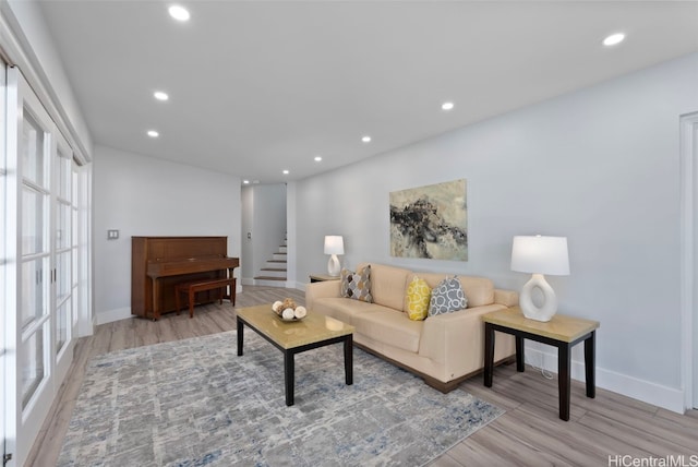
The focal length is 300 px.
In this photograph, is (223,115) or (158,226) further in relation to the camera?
(158,226)

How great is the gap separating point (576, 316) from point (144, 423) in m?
3.38

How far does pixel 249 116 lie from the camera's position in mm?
3201

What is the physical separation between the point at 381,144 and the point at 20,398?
12.9ft

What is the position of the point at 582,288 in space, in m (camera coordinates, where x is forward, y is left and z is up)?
(2.55, -1.97, -0.46)

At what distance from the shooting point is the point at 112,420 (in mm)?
2045

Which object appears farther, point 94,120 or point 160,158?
point 160,158

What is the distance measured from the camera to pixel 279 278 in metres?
7.07

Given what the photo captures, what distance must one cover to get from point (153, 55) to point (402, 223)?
124 inches

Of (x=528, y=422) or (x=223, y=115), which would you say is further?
(x=223, y=115)

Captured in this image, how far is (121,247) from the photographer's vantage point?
15.1 ft

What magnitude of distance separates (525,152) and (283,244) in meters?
6.43

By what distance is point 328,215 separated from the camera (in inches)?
225

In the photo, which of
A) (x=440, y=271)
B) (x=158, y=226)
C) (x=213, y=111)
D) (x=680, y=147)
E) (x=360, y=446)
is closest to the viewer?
(x=360, y=446)

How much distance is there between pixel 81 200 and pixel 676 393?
6.08m

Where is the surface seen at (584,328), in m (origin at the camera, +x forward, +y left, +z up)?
(2.16, -1.68, -0.68)

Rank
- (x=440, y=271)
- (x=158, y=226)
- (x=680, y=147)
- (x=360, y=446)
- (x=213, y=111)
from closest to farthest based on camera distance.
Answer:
(x=360, y=446), (x=680, y=147), (x=213, y=111), (x=440, y=271), (x=158, y=226)

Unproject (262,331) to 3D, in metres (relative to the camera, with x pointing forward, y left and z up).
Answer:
(2.54, 0.73, -0.82)

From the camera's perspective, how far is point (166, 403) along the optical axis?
7.39 ft

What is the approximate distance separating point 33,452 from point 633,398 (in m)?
4.00

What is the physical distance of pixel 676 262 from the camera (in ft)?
6.93

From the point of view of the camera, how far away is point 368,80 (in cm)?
244

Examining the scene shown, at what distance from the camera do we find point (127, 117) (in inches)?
132
